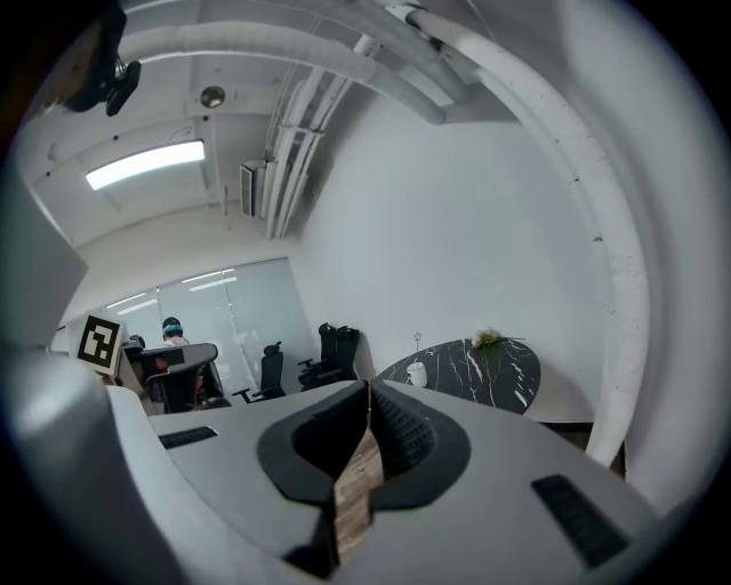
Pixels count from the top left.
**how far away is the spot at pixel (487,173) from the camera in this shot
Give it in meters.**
0.728

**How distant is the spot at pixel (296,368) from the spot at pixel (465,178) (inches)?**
131.1

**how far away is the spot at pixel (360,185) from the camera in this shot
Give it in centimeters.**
155.4

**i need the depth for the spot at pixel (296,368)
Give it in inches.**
109.3

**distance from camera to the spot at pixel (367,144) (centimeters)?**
132.6

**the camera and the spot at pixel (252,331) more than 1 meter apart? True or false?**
true

